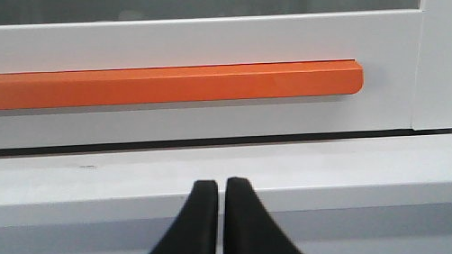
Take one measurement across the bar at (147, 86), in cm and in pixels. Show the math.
Actual size ≈ 2.8 cm
Endpoints: (147, 68), (148, 102)
Size in pixels = sqrt((148 - 147)^2 + (102 - 68)^2) = 34 px
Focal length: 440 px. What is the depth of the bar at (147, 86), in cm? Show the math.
Depth = focal length * actual size / size in pixels = 440 * 2.8 / 34 = 36.2 cm
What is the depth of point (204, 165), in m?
0.356
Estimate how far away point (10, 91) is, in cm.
33.4
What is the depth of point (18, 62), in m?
0.350
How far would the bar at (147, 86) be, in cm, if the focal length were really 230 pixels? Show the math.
Depth = focal length * actual size / size in pixels = 230 * 2.8 / 34 = 18.9 cm
